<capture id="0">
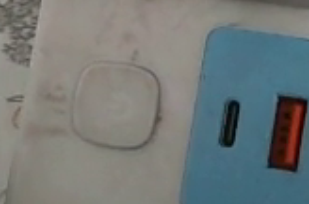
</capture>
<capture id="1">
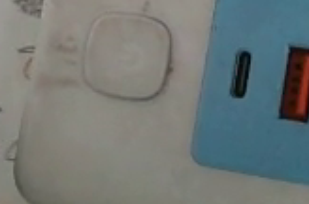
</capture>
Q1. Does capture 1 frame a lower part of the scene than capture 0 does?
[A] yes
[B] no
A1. A

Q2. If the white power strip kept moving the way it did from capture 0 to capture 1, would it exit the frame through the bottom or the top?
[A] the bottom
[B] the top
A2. B

